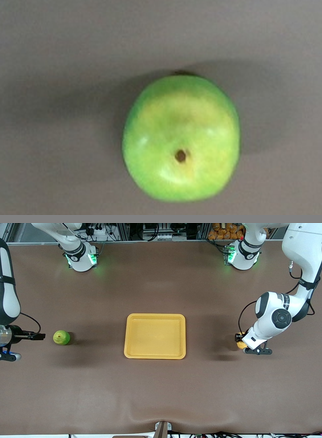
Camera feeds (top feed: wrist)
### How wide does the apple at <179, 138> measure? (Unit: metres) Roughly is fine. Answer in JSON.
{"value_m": 0.07}

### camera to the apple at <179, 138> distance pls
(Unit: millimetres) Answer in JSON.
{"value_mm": 309}

